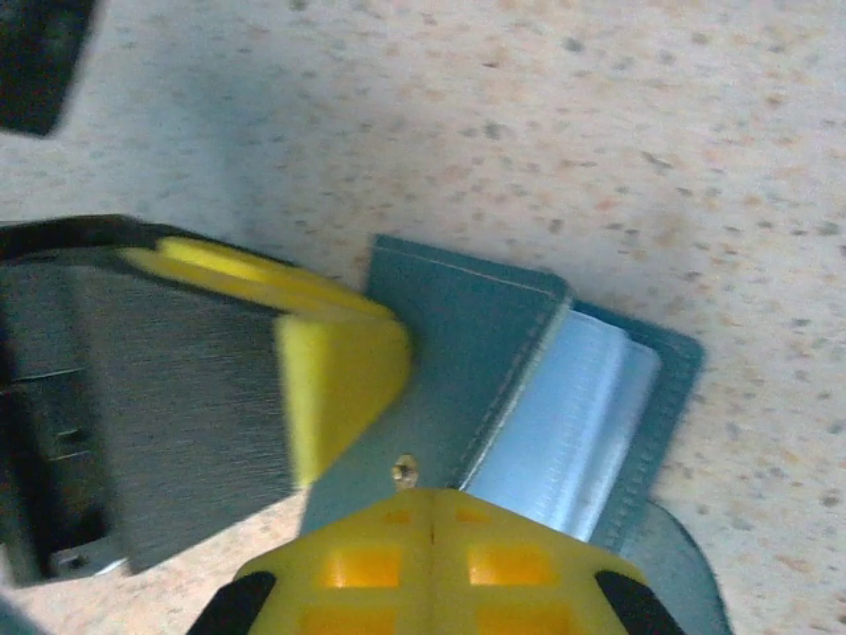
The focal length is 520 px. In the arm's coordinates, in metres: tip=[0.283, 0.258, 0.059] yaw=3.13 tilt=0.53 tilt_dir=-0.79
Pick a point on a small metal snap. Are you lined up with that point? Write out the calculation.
Small metal snap: at (406, 466)
Spot straight below the gripper: (469, 473)
Error right in the picture: about -0.018 m
Error up in the picture: about -0.003 m
Picture right, in the arm's axes = (cos(yaw), sin(yaw)) = (cos(3.13), sin(3.13)) = (-1.000, 0.012)
Picture up, in the arm's axes = (-sin(yaw), cos(yaw)) = (-0.012, -1.000)
Move = error right * picture right + error up * picture up = -0.018 * (-1.000, 0.012) + (-0.003) * (-0.012, -1.000) = (0.018, 0.003) m
Target = tip + move = (0.283, 0.258) + (0.018, 0.003) = (0.301, 0.261) m
Length of the move = sqrt(0.018^2 + 0.003^2) = 0.018 m
Lined up (within 0.02 m)? 0.018 < 0.02, so yes
